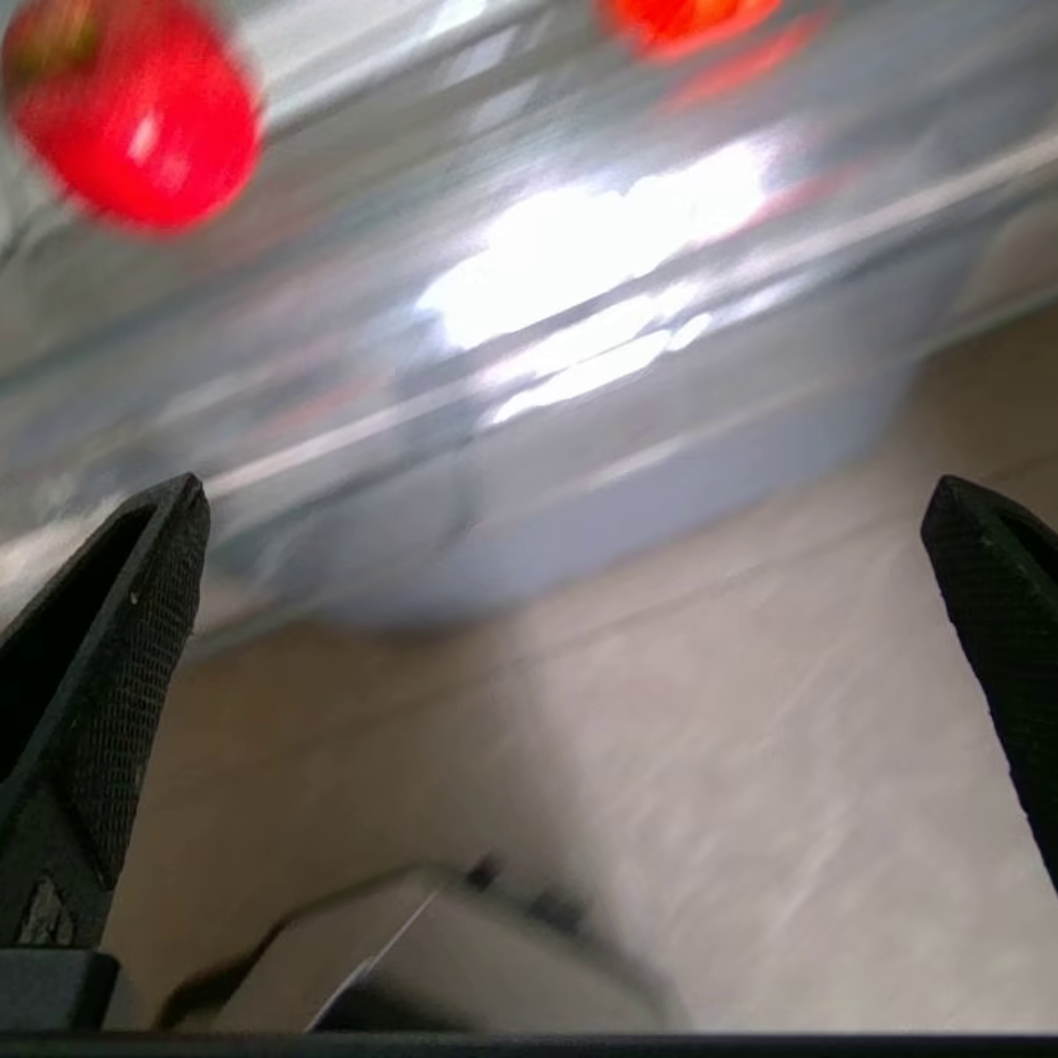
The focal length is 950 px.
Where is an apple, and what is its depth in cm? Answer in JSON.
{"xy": [127, 97], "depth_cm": 28.6}
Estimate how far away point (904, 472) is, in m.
1.118
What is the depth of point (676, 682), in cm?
110.9
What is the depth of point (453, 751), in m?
1.145
